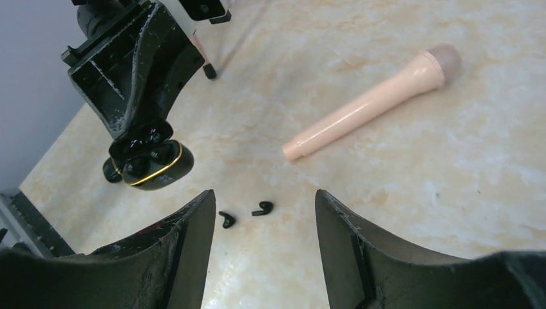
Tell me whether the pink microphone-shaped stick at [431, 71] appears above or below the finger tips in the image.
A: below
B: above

B

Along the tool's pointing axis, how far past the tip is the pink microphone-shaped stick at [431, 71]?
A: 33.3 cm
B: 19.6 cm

B

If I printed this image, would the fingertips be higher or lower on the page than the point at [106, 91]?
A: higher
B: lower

B

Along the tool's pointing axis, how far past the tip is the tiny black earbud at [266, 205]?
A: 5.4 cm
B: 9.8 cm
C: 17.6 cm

B

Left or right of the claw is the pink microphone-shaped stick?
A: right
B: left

A

